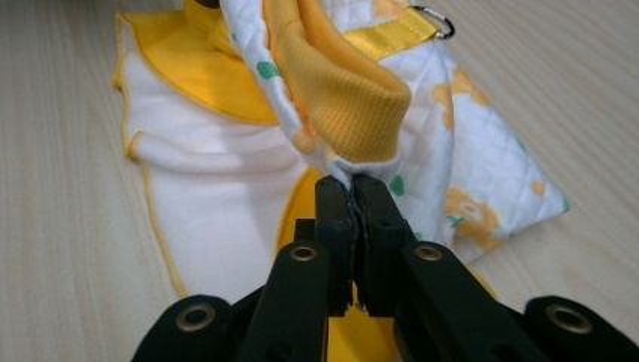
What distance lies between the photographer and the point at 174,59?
20.2cm

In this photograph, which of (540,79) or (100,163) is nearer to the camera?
(100,163)

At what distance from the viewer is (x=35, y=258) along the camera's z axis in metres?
0.15

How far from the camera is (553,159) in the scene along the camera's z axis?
0.17 m

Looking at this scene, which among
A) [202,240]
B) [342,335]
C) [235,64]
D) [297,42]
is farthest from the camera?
[235,64]

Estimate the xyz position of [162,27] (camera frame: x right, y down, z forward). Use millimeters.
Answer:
(-103, -101, 214)

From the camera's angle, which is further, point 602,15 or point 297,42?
point 602,15

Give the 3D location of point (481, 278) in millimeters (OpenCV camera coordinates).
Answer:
(73, 44, 146)

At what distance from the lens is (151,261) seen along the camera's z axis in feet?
0.49

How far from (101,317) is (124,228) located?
4.0 cm

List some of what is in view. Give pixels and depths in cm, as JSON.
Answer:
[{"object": "yellow strap", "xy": [407, 33], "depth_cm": 13.7}]

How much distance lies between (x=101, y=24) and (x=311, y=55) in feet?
0.66

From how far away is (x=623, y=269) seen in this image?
5.81 inches

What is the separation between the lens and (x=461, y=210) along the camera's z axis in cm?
13.9

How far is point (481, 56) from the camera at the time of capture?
20.2 centimetres

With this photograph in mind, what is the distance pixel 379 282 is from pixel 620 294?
5.44 inches

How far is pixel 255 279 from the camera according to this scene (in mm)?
147

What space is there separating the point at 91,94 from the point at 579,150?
0.28 metres
